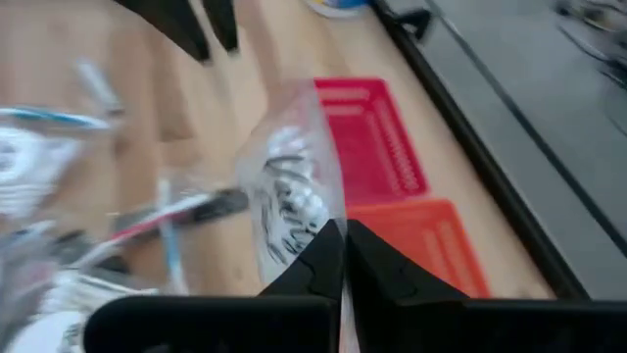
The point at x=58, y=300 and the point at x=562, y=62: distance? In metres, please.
2.85 meters

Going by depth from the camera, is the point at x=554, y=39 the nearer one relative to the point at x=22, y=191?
No

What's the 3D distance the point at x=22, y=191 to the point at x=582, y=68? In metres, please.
2.94 meters

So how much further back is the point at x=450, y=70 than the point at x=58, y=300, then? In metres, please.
1.69 meters

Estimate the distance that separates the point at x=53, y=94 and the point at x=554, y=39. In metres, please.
2.96 meters

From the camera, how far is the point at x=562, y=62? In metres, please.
2.17 meters

